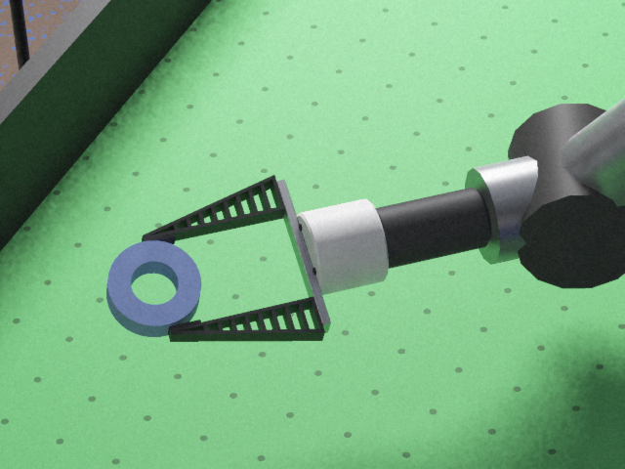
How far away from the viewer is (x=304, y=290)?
1.829m

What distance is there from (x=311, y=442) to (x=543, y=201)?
233 millimetres

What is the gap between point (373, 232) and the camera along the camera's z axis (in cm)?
167.0

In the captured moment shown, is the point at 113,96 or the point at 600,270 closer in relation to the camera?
the point at 600,270

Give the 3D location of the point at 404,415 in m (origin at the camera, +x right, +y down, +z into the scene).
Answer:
(0.065, 0.127, 1.734)

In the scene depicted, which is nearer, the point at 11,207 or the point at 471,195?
the point at 471,195

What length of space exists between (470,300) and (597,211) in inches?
6.77

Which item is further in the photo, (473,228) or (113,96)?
(113,96)

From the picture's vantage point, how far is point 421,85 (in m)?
2.002

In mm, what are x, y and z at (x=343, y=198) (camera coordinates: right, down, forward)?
(24, -27, 1903)

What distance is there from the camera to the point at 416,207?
1692 millimetres

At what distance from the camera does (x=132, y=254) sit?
166.3cm

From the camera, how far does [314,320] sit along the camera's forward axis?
5.471 feet

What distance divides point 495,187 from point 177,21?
448mm

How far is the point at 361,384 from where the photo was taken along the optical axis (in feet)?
5.764

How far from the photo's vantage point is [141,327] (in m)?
1.647

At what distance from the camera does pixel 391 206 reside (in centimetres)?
169.5

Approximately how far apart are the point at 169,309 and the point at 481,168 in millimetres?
241

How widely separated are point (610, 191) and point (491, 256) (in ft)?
0.336

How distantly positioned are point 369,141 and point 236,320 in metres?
0.335

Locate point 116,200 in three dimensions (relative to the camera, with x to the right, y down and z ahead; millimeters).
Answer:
(-151, -26, 1908)
